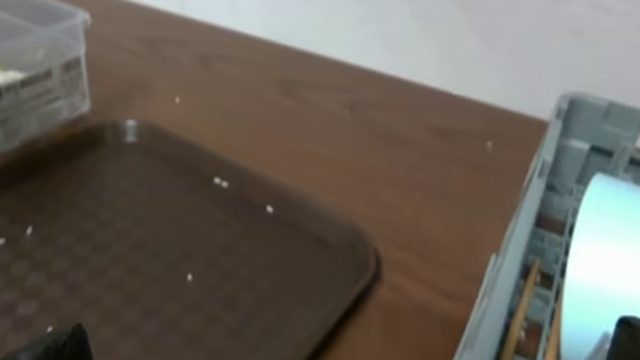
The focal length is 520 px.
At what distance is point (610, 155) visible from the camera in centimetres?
44.0

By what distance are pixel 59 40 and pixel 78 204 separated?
0.151m

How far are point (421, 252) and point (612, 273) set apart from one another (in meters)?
0.177

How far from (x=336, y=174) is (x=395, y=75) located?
0.764ft

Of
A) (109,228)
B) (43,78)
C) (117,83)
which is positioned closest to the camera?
(109,228)

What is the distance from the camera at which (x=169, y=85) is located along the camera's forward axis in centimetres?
59.2

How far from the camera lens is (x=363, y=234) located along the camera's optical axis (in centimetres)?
40.3

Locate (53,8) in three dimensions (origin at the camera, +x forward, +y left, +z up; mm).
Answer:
(494, 250, 161)

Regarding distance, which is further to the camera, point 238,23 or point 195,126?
point 238,23

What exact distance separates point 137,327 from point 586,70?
1.677 ft

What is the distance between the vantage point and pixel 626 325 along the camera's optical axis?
0.280 ft

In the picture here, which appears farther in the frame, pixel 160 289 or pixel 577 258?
pixel 160 289

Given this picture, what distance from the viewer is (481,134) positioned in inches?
22.22

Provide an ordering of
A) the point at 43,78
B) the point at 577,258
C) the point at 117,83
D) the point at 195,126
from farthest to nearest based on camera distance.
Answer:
the point at 117,83, the point at 195,126, the point at 43,78, the point at 577,258

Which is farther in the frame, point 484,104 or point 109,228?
point 484,104

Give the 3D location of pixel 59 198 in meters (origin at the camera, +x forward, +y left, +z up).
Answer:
(0.419, 0.206, -0.014)

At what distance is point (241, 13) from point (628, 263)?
0.605 m

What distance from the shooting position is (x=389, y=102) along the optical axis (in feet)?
1.982

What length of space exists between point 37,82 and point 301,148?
239mm

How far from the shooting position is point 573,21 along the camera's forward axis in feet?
1.752

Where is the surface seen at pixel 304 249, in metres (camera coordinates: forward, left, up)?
(0.396, 0.011, -0.053)

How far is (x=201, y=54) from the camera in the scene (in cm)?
66.2

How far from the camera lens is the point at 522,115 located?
0.607 m
